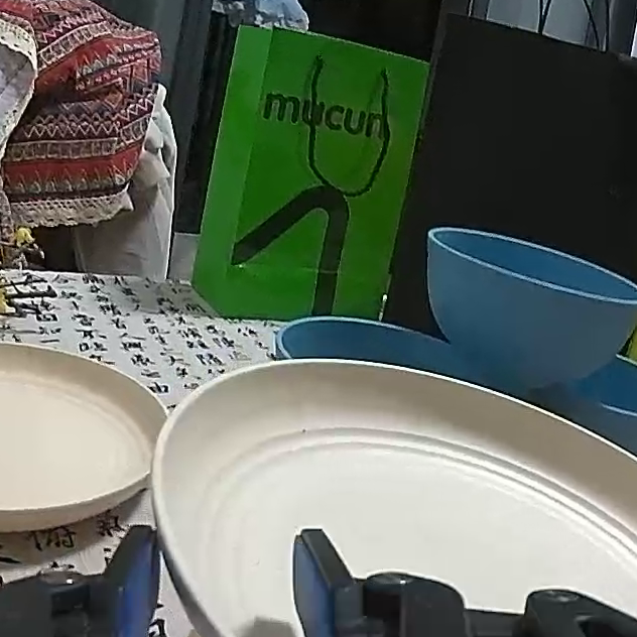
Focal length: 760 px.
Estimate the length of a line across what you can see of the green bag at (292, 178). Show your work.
Physical size ≈ 19.0 cm
Opposite edges: (212, 164), (403, 199)
Size in the image = √((403 − 212)² + (199 − 164)²) = 194 px
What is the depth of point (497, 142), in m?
0.680
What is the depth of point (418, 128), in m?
0.696
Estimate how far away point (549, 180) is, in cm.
67.2
